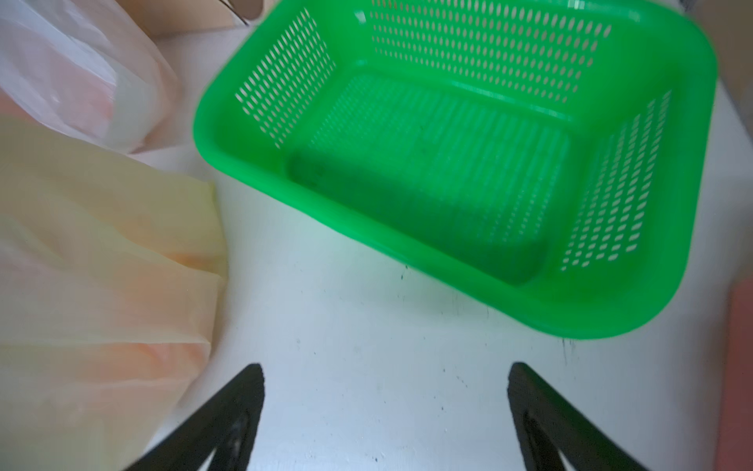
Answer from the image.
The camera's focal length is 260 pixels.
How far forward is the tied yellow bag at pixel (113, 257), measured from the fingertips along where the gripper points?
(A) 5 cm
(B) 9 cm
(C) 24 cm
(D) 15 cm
B
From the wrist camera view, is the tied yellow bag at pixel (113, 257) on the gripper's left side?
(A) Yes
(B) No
A
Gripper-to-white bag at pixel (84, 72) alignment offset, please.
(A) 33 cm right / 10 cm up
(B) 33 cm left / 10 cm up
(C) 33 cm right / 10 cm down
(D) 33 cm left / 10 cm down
B
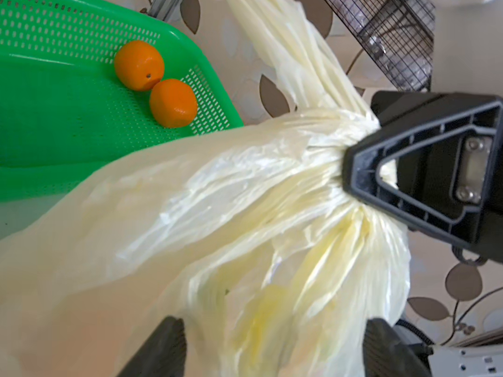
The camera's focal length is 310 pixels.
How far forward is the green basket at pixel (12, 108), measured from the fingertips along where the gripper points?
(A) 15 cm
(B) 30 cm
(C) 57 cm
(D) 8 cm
B
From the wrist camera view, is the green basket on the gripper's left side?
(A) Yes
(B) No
A
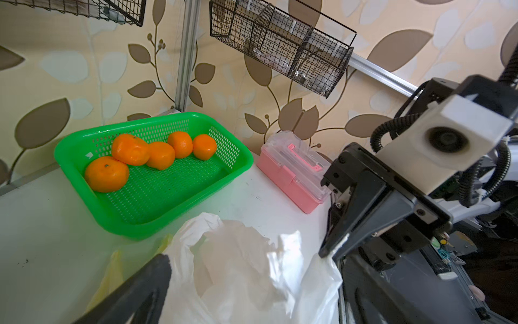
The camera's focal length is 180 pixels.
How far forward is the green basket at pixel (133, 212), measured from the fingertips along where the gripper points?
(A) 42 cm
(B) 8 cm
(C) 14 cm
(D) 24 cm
D
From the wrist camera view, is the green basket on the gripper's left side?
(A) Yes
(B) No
A
